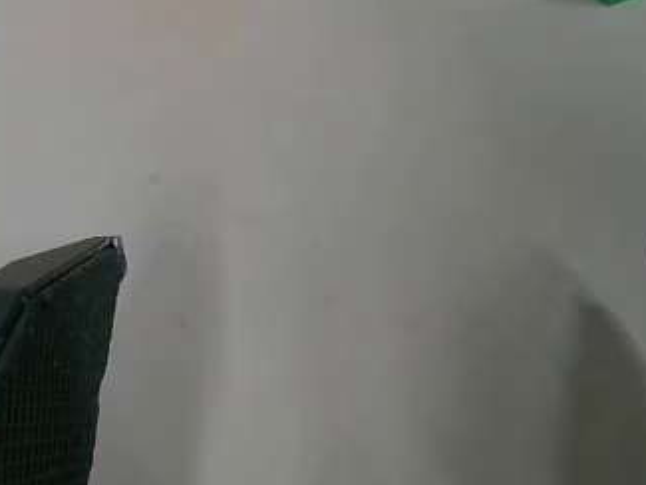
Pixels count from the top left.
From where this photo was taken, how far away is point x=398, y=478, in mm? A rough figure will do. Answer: Approximately 102 millimeters
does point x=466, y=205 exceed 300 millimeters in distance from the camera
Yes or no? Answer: No
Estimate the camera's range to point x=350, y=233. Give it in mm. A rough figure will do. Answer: Approximately 128 millimeters
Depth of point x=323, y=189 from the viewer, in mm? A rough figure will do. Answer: Approximately 134 millimeters
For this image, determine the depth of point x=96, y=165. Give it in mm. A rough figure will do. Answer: Approximately 133 millimeters
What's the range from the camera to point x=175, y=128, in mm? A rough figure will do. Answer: Approximately 140 millimeters
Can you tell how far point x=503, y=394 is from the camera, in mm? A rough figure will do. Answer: Approximately 109 millimeters
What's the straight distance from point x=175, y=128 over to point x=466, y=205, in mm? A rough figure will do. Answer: Approximately 53 millimeters
